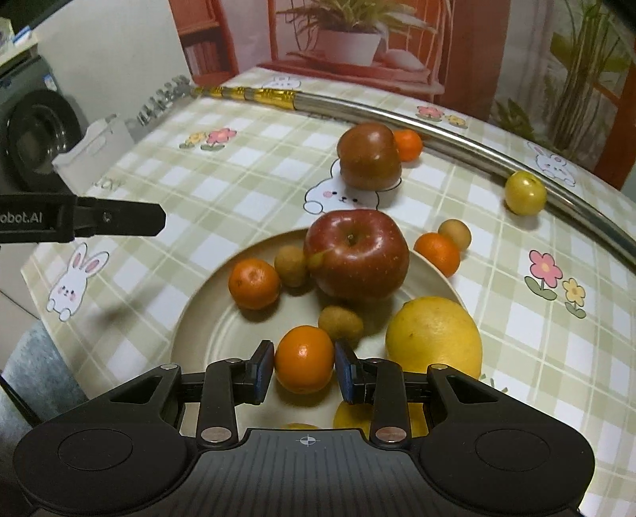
Q: Depth to the small yellow-green fruit seen at (526,192), please. Reply in plain English.
A: The depth is 21.8 cm.
Q: nearer the camera? pixel (108,220) or the green-checked bench cloth seen at (254,166)
Reply in plain English.
A: Pixel (108,220), I think.
Q: Tell me how far into the scene the dark brownish-red tomato-shaped fruit seen at (369,161) sits, measured from the camera. Reply in plain English.
A: The camera is 23.6 cm from the dark brownish-red tomato-shaped fruit seen at (369,161).
Q: Compared to the small orange mandarin seen at (303,359), how much farther from the lens is the long steel telescopic pole seen at (457,136)? Reply in plain English.
A: Depth difference is 13.7 cm.
Q: Not the pixel distance, the real one: how far is the big red apple seen at (356,254) from the large yellow citrus seen at (434,337)? Reply in plain English.
A: Best guess: 6.3 cm.
Q: Identify the one closer to the camera: the big red apple seen at (356,254) or pixel (450,191). Reply in plain English.
A: Looks like the big red apple seen at (356,254).
